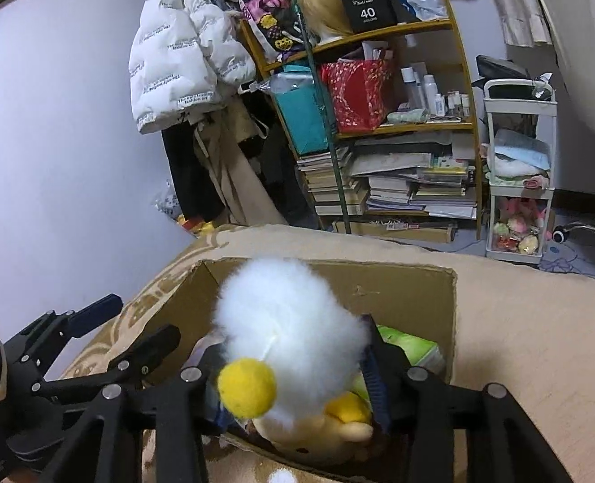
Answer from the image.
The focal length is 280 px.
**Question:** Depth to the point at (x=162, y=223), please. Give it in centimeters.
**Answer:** ~123.6cm.

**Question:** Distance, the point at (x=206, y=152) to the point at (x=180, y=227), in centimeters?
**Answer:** ~46.0cm.

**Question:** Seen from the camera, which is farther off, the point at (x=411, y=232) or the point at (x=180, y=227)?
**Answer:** The point at (x=180, y=227).

